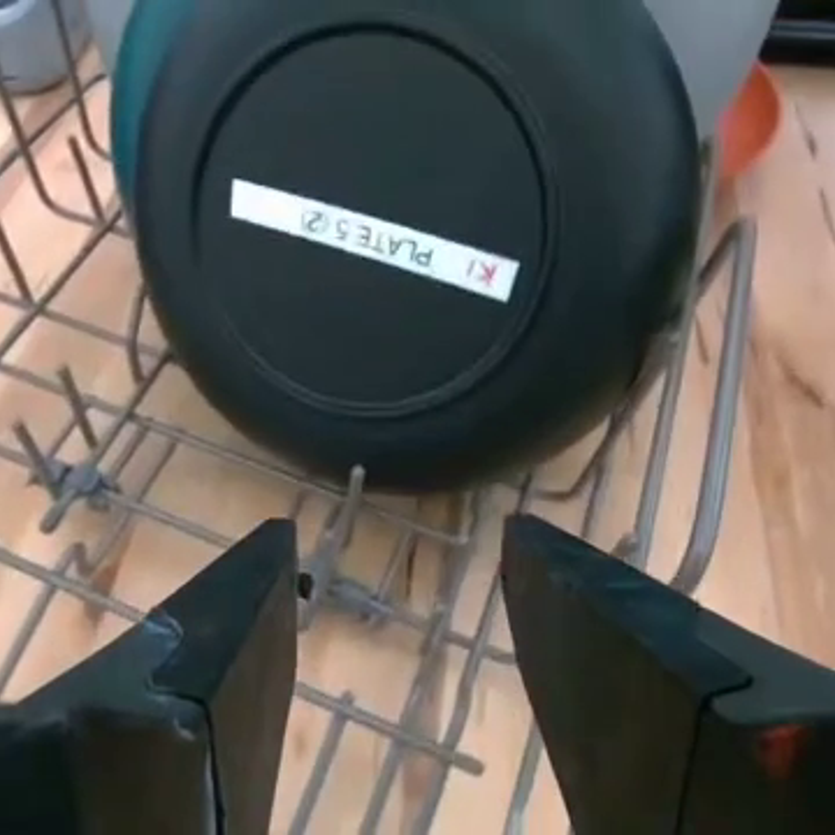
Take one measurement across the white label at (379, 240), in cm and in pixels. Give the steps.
True span ≈ 9.5 cm
Endpoints: (233, 195), (512, 282)
Apparent span = √((512 - 233)² + (282 - 195)²) = 292 px
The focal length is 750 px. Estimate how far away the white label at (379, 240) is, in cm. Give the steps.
Distance from the camera = focal length × true span / apparent span = 750 × 9.5 / 292 = 24.4 cm
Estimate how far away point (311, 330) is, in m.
0.25
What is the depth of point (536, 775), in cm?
25.5
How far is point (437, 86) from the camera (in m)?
0.22
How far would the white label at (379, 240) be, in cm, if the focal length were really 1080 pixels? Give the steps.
Distance from the camera = focal length × true span / apparent span = 1080 × 9.5 / 292 = 35.1 cm
